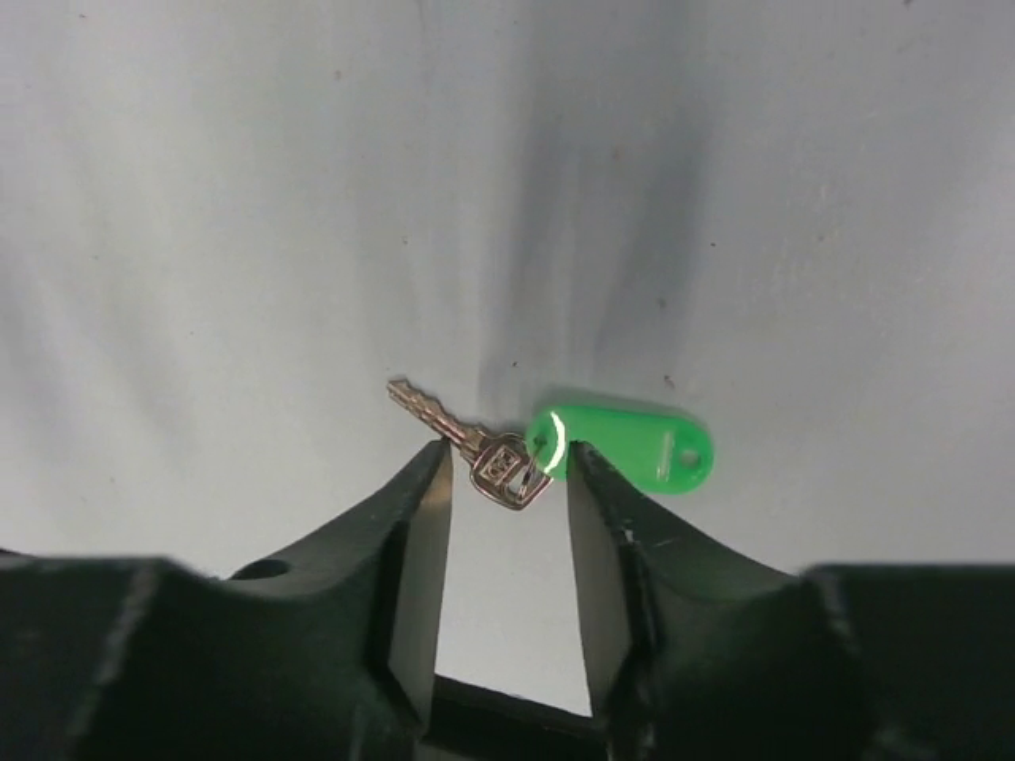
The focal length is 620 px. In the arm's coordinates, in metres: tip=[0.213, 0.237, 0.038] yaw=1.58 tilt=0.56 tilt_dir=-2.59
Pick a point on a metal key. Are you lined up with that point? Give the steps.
Metal key: at (505, 474)
Where the gripper would land: (537, 413)
Error right in the image ≈ -0.010 m
Error up in the image ≈ -0.021 m
Image right, in the arm's axes = (cos(yaw), sin(yaw)) = (cos(1.58), sin(1.58)) = (-0.009, 1.000)
Image up, in the arm's axes = (-sin(yaw), cos(yaw)) = (-1.000, -0.009)
Move = error right × image right + error up × image up = -0.010 × (-0.009, 1.000) + (-0.021) × (-1.000, -0.009) = (0.021, -0.010) m
New position = tip + move = (0.213, 0.237) + (0.021, -0.010) = (0.234, 0.227) m
Length of the move = √(0.021² + (-0.010)²) = 0.023 m
Lined up (within 0.02 m)? 0.023 ≥ 0.02, so no
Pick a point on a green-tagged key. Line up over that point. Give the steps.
Green-tagged key: at (660, 452)
Where the gripper would land: (537, 413)
Error right in the image ≈ 0.033 m
Error up in the image ≈ -0.006 m
Image right, in the arm's axes = (cos(yaw), sin(yaw)) = (cos(1.58), sin(1.58)) = (-0.009, 1.000)
Image up, in the arm's axes = (-sin(yaw), cos(yaw)) = (-1.000, -0.009)
Move = error right × image right + error up × image up = 0.033 × (-0.009, 1.000) + (-0.006) × (-1.000, -0.009) = (0.006, 0.033) m
New position = tip + move = (0.213, 0.237) + (0.006, 0.033) = (0.219, 0.270) m
Length of the move = √(0.006² + 0.033²) = 0.034 m
Already lined up (within 0.02 m)? 0.034 ≥ 0.02, so no
